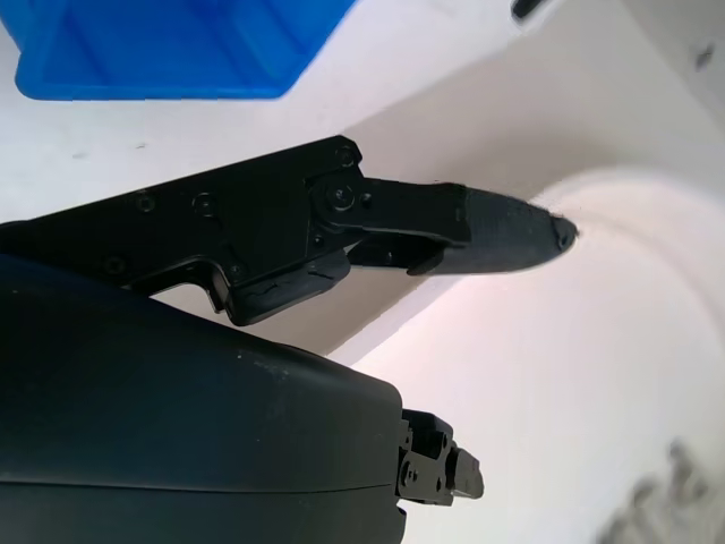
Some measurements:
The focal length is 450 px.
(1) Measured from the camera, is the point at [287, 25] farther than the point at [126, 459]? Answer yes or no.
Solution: Yes.
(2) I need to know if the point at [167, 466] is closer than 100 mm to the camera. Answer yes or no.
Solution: Yes.
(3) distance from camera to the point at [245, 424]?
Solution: 64 mm.
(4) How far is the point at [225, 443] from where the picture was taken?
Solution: 61 mm.
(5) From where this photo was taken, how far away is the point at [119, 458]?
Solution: 52 mm.
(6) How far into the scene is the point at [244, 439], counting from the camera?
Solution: 64 mm.
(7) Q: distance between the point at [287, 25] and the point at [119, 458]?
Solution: 252 mm.
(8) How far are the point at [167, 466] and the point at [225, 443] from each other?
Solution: 8 mm.
